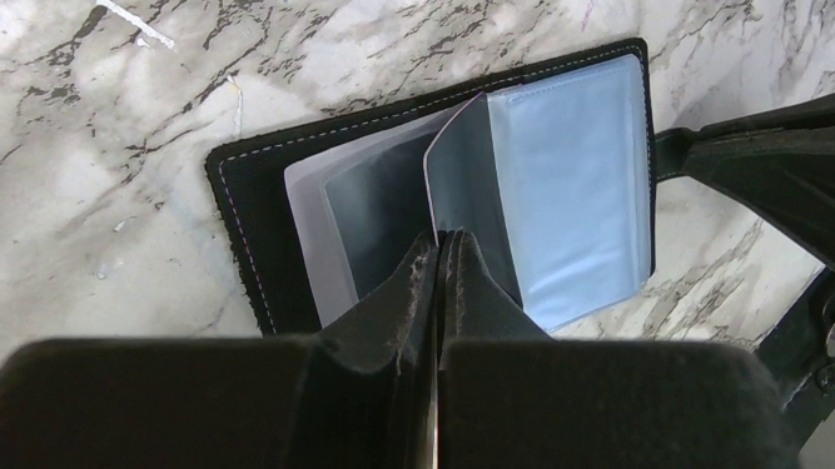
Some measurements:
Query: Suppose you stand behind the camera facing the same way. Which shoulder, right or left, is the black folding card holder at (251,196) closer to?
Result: left
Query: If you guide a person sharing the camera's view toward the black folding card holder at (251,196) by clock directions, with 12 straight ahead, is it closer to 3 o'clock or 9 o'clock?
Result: 9 o'clock
